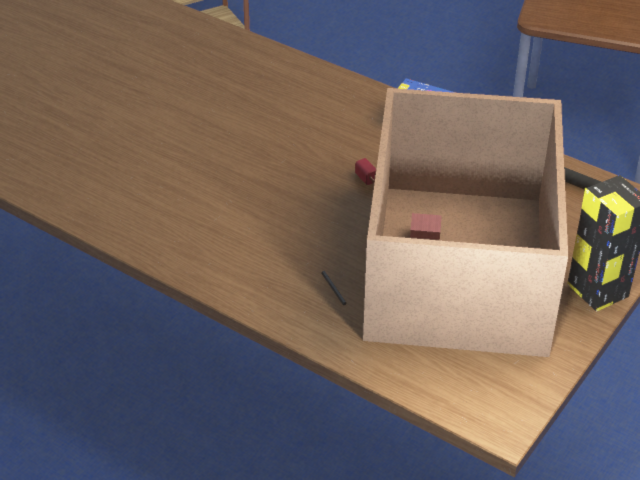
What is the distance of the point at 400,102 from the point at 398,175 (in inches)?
6.43

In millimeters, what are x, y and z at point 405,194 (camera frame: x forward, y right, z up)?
(2294, 158, 84)

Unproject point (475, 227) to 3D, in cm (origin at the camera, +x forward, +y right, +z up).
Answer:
(222.6, 27.8, 2.2)

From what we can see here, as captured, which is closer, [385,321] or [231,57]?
[385,321]

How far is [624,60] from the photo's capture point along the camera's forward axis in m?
4.076

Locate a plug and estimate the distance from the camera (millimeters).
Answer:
(365,171), 2301 millimeters

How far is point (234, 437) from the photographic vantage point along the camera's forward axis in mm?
2901

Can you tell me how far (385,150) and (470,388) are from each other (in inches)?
16.15

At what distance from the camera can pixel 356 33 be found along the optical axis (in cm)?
419.0

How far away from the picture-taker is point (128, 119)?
246.7cm

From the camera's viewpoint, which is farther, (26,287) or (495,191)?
(26,287)

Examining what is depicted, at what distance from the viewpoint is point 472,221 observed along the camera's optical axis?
7.343 ft

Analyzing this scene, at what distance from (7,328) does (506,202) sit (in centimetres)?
146.6

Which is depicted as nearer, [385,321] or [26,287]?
[385,321]

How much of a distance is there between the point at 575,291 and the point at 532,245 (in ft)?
0.421

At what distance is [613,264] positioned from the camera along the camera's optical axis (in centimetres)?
201.2

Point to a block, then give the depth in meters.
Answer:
[425, 226], 2.168 meters

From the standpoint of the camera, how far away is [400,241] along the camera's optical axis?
187.3cm

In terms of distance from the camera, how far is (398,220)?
88.16 inches
